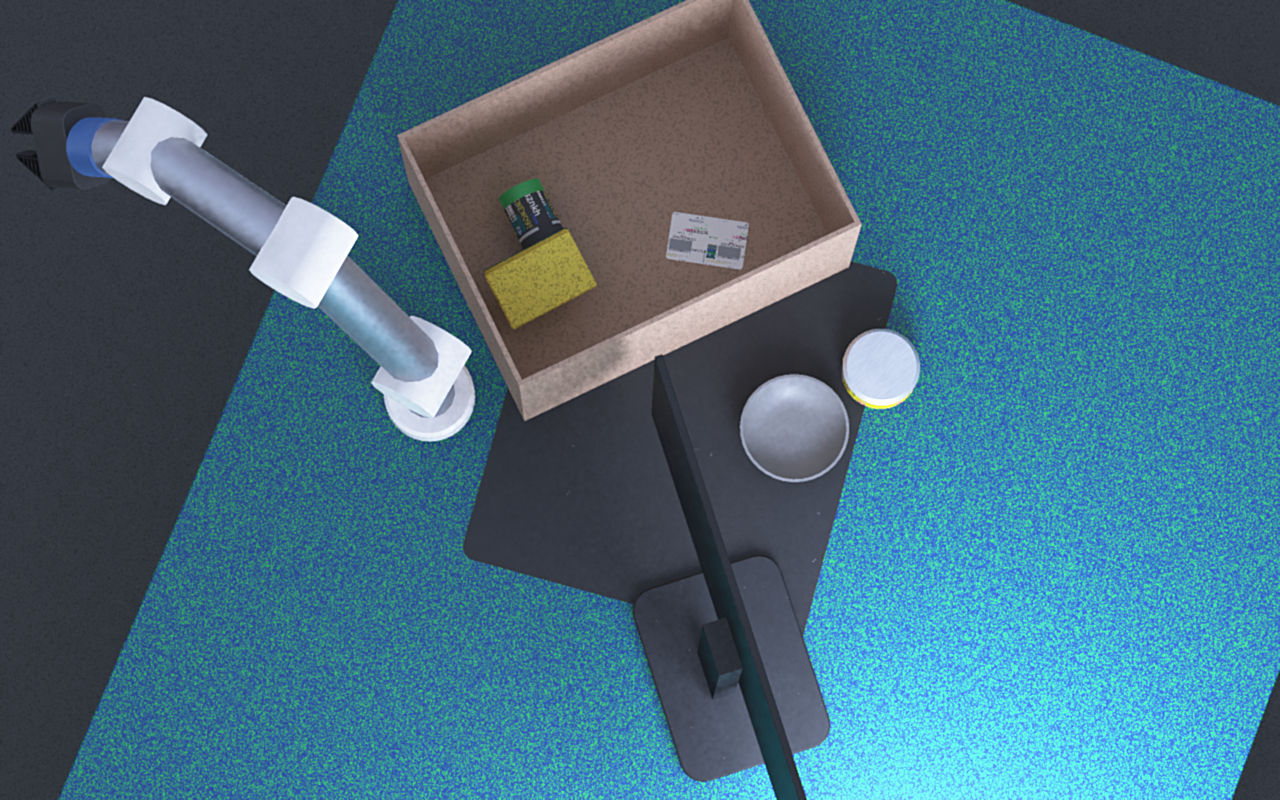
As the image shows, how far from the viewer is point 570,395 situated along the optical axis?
13.478 feet

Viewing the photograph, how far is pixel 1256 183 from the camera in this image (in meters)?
4.179

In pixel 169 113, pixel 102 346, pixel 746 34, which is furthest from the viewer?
pixel 102 346

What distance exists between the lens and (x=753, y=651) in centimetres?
362.9

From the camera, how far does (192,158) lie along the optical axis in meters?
3.723

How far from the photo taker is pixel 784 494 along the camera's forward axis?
4.115 meters

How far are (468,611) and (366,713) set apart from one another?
157mm

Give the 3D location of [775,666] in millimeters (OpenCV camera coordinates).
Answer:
(148, 291, 4072)

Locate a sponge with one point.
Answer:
(539, 278)

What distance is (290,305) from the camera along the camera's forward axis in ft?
13.610

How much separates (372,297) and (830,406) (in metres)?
0.621

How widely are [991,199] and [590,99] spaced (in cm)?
46.2

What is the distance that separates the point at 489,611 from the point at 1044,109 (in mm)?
839

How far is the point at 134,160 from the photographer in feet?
12.287

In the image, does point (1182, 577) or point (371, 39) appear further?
point (371, 39)

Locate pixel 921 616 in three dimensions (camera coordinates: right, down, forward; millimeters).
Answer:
(308, 237, 4094)

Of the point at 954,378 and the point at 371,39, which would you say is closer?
the point at 954,378

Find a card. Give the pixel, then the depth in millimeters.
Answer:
(707,240), 4159 millimeters

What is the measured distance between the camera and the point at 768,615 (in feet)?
13.392
